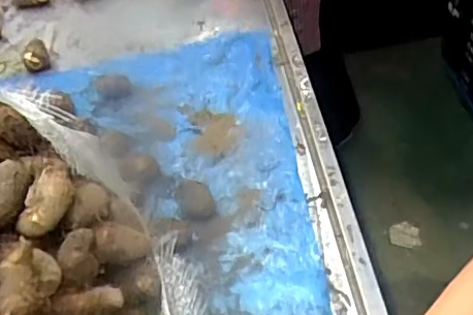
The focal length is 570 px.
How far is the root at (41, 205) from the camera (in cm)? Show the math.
Opposite edges: (65, 167), (25, 236)
Actual size ≈ 6.9 cm
Apparent size = sqrt((65 - 25)^2 + (236 - 167)^2) = 80 px
Distance from the camera = focal length * actual size / apparent size = 570 * 6.9 / 80 = 49.2 cm
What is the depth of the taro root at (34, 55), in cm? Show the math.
Opposite edges: (35, 38), (35, 73)
Actual size ≈ 5.6 cm
Apparent size = 73 - 38 = 35 px
Distance from the camera = focal length * actual size / apparent size = 570 * 5.6 / 35 = 91.2 cm
